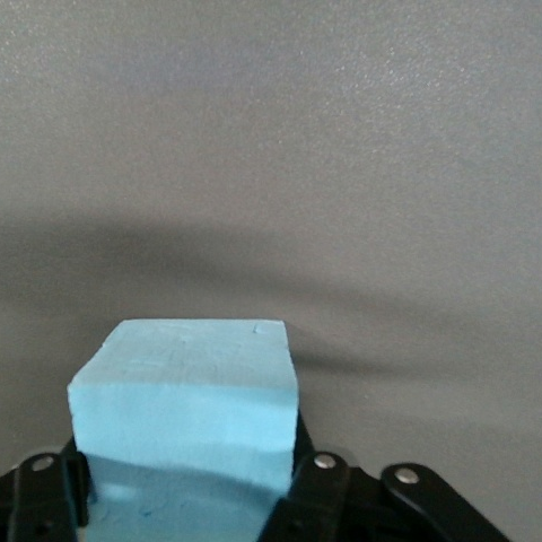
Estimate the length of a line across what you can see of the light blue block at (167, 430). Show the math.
True span ~ 6.2 cm
Edge pixels: (73, 430), (295, 430)
Apparent span = 295 - 73 = 222 px
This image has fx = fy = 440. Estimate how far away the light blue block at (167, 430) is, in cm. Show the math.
Distance from the camera = focal length * true span / apparent span = 440 * 6.2 / 222 = 12.3 cm
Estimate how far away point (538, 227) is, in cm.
15.4
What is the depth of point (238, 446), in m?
0.123
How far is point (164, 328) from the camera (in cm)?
16.2
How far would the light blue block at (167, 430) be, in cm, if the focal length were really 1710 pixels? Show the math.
Distance from the camera = focal length * true span / apparent span = 1710 * 6.2 / 222 = 47.8 cm
